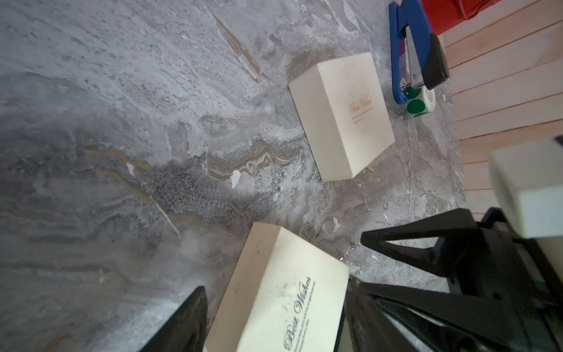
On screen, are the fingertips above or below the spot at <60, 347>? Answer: Above
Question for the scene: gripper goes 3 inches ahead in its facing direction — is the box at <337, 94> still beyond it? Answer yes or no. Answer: Yes
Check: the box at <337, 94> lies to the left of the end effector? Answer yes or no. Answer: No
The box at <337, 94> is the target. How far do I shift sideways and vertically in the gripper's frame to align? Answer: Right 2.0 inches, up 2.9 inches
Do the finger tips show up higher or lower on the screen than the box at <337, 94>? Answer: Lower
